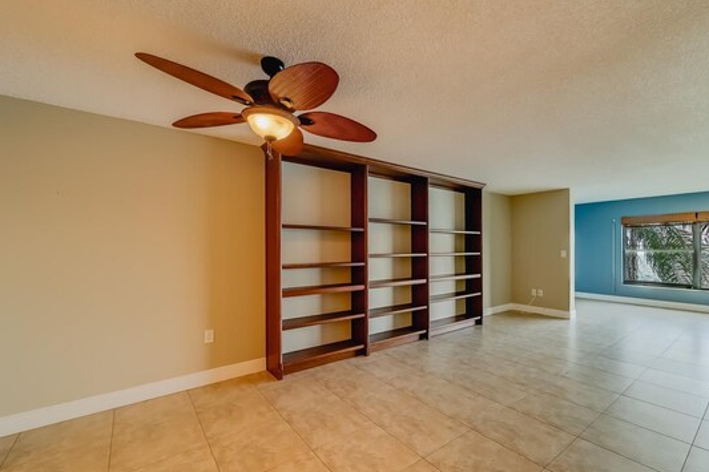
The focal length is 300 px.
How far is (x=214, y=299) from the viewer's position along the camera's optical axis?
9.98 feet

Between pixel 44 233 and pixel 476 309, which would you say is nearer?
pixel 44 233

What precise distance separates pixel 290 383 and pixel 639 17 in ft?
11.4

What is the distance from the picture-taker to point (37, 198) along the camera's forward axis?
243cm

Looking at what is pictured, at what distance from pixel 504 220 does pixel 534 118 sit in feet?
13.0

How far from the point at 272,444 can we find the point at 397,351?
6.68ft

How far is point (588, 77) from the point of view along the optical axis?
181 cm

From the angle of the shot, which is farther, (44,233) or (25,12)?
(44,233)

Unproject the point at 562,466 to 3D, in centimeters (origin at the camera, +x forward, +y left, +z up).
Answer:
(163, -123, -136)

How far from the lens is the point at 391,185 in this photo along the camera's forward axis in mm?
4286

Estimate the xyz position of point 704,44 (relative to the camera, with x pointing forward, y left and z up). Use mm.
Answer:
(1472, -1825, 992)

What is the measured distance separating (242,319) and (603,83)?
11.6ft

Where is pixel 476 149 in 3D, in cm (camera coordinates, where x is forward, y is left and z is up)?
(326, -136, 94)

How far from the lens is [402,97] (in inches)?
85.9

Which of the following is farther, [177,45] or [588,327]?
[588,327]

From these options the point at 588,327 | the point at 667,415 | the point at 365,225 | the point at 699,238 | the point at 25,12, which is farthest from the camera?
the point at 699,238

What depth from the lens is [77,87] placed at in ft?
7.33

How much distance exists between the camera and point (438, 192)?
489 centimetres

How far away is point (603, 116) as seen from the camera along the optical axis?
232cm

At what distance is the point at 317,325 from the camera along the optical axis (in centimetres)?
340

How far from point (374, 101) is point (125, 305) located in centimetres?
262

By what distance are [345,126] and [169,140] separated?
6.11 ft

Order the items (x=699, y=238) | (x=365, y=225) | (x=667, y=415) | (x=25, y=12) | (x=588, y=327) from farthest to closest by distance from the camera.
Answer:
(x=699, y=238)
(x=588, y=327)
(x=365, y=225)
(x=667, y=415)
(x=25, y=12)
